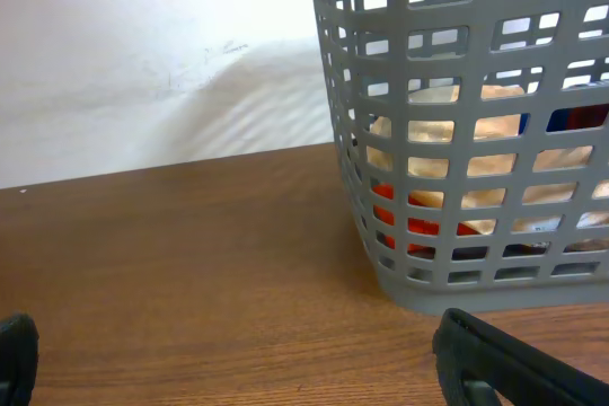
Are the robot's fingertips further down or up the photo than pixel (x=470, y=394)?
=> up
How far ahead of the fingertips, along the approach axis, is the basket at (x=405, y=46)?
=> 0.124 metres
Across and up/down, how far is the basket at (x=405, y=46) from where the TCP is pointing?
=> right 0.075 metres / up 0.063 metres
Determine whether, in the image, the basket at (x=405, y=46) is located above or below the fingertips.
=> above
